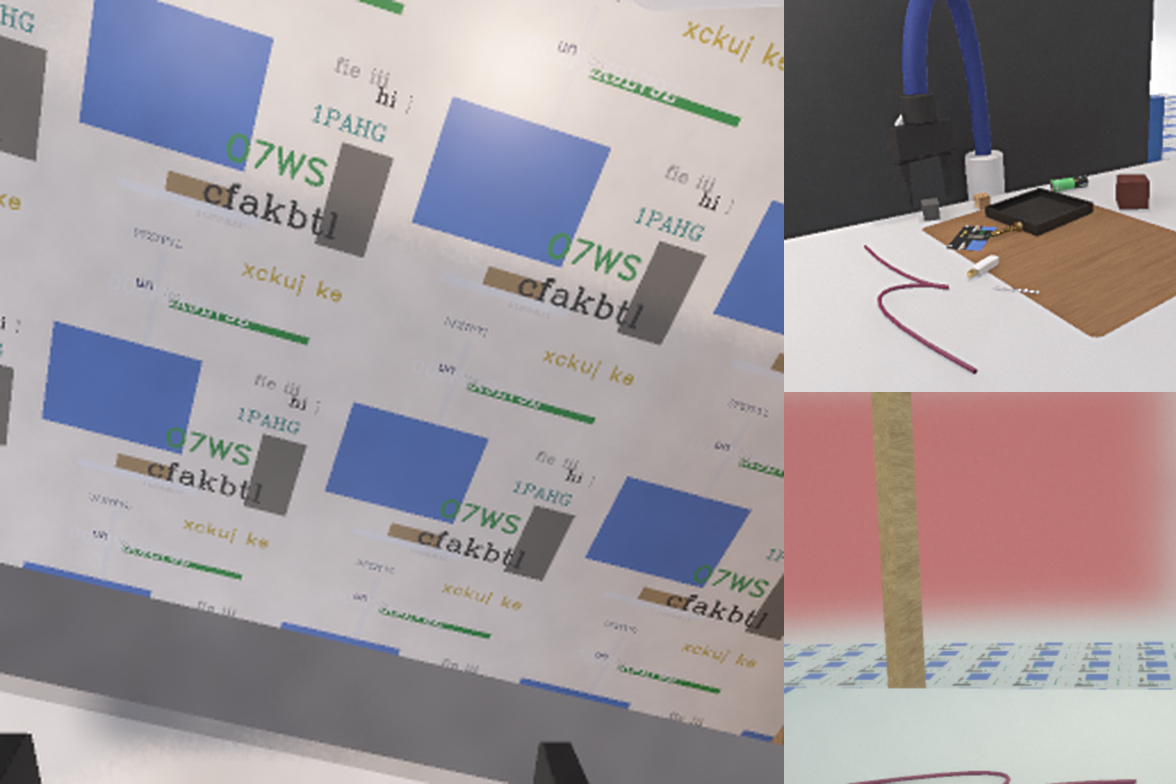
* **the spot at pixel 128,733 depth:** 13 cm
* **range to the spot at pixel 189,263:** 77 cm
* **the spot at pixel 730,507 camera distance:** 91 cm
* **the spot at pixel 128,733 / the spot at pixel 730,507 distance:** 89 cm
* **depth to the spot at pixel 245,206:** 74 cm
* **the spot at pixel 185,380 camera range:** 82 cm
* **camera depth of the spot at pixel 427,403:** 84 cm
